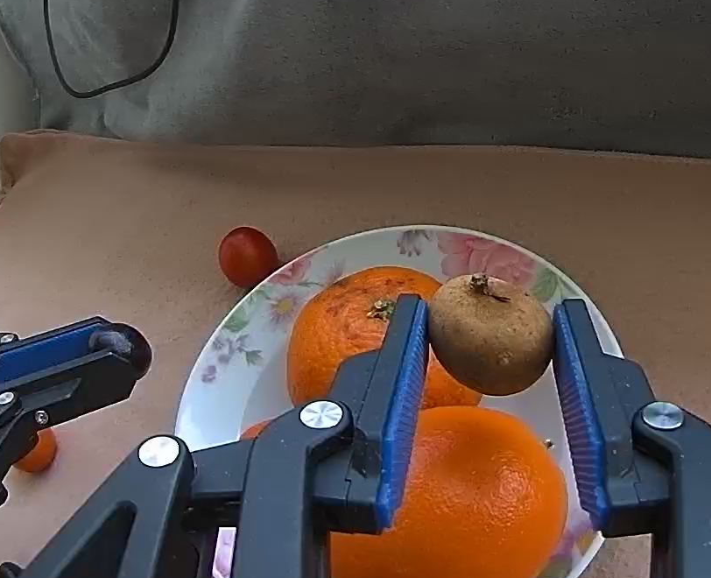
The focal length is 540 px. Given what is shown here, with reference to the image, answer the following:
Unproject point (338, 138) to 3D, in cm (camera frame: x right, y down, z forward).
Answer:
(-1.1, -8.4, 29.8)

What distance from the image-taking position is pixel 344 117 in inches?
10.98

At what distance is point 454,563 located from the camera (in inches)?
4.64

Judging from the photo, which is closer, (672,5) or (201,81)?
(672,5)

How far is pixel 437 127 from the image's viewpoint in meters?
0.270

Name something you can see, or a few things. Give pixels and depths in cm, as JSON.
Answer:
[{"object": "flowered plate", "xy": [219, 369], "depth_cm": 23.6}, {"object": "brown fruit", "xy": [492, 344], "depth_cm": 10.8}]

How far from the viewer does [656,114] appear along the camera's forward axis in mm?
209

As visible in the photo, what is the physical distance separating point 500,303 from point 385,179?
192 mm

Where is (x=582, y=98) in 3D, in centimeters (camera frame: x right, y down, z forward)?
(10.3, -8.6, 21.9)

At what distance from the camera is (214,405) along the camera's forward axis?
229mm

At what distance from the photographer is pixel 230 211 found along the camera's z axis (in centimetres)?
33.6

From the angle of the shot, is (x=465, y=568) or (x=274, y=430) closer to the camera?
(x=274, y=430)

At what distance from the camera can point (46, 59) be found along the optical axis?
419 mm

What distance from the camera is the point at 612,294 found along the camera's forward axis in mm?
210

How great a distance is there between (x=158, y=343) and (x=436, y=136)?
0.196 metres

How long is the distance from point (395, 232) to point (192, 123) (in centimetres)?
17.6

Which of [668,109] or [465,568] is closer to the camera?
[465,568]

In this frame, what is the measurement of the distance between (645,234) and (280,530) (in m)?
0.213
